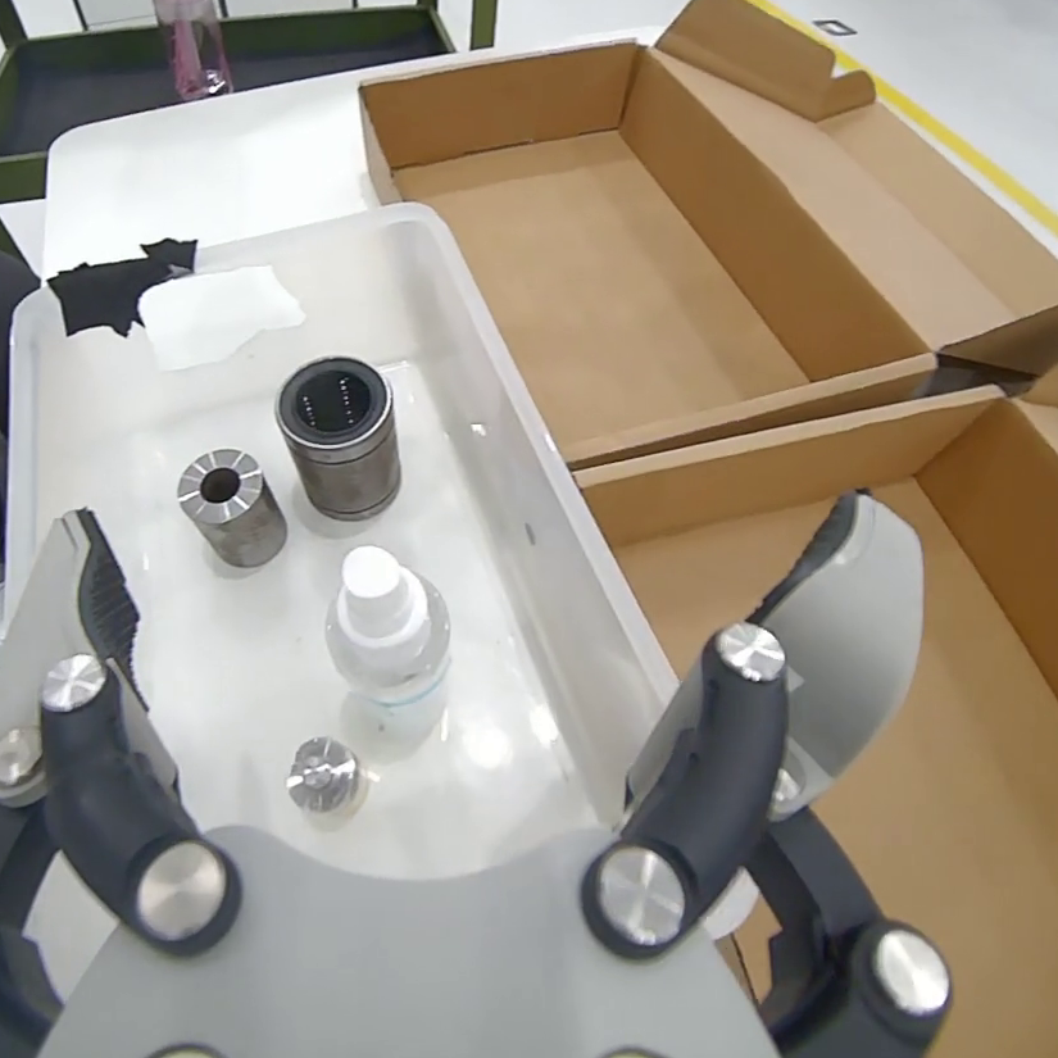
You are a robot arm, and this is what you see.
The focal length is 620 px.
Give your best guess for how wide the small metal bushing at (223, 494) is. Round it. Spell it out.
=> Four centimetres.
